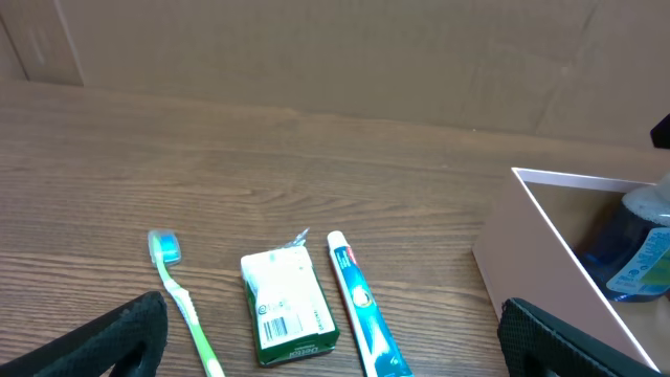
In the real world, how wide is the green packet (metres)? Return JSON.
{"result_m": 0.055}
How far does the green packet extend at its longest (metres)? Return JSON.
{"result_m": 0.085}
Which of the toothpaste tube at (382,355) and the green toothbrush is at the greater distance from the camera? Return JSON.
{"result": "green toothbrush"}
